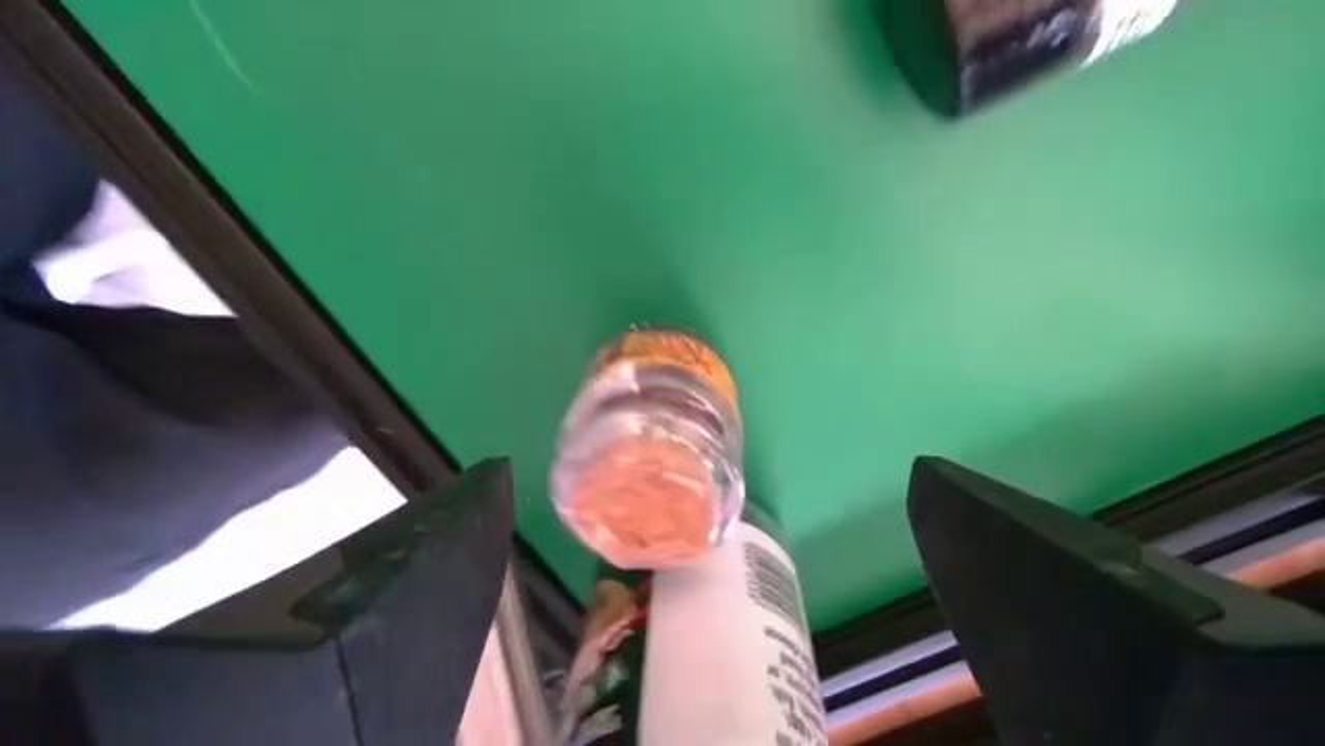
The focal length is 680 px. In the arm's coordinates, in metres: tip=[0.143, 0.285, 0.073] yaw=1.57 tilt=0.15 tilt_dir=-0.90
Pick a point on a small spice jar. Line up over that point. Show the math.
Small spice jar: pixel (651, 446)
Where the gripper would land: (733, 313)
Error right in the image ≈ -0.015 m
Error up in the image ≈ -0.009 m
Image right, in the arm's axes = (cos(yaw), sin(yaw)) = (cos(1.57), sin(1.57)) = (0.001, 1.000)
Image up, in the arm's axes = (-sin(yaw), cos(yaw)) = (-1.000, 0.001)
Move = error right × image right + error up × image up = -0.015 × (0.001, 1.000) + (-0.009) × (-1.000, 0.001) = (0.009, -0.015) m
Target = tip + move = (0.143, 0.285) + (0.009, -0.015) = (0.152, 0.270) m
Distance to move = √(0.009² + (-0.015)²) = 0.017 m
Already lined up (within 0.02 m)? 0.017 < 0.02, so yes
